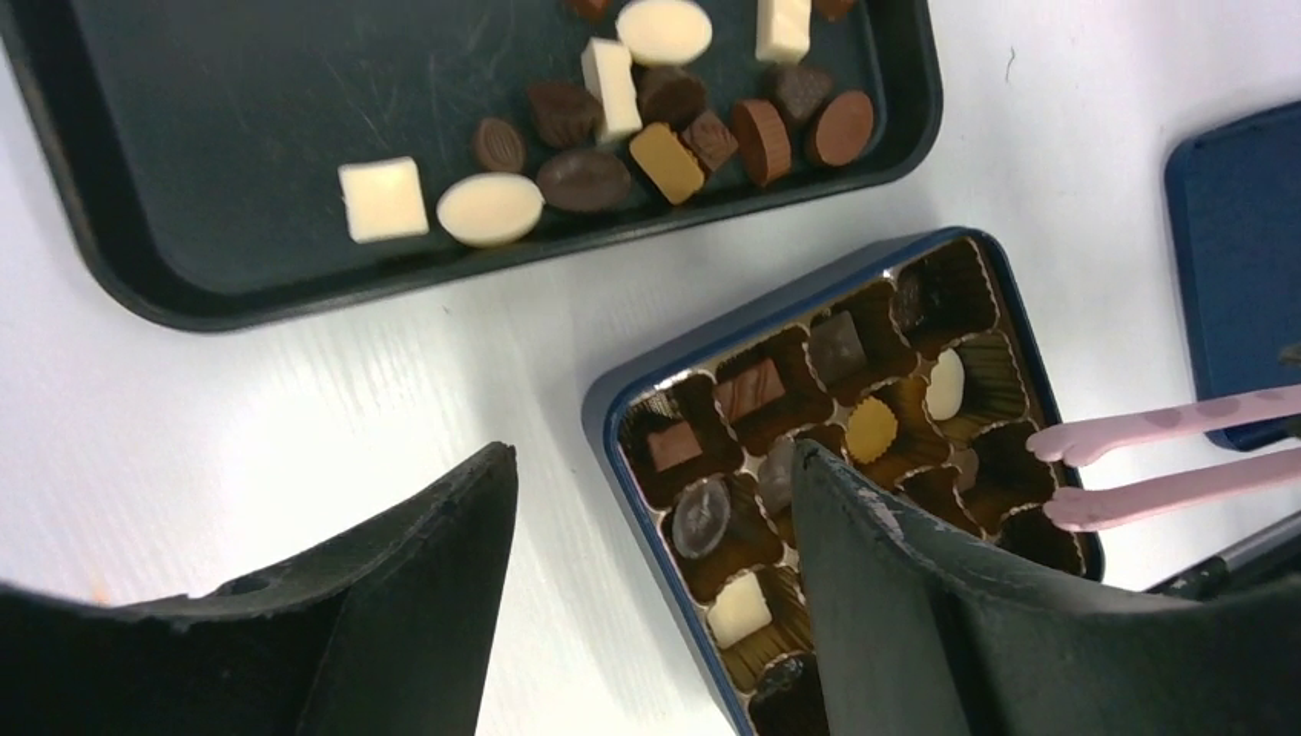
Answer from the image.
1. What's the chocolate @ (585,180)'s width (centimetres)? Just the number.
2.5
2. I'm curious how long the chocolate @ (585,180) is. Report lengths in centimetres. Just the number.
3.7
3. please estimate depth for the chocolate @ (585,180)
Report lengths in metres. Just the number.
0.263
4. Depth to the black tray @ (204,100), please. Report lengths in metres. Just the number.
0.242
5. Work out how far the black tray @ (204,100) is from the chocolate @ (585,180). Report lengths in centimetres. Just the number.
14.2
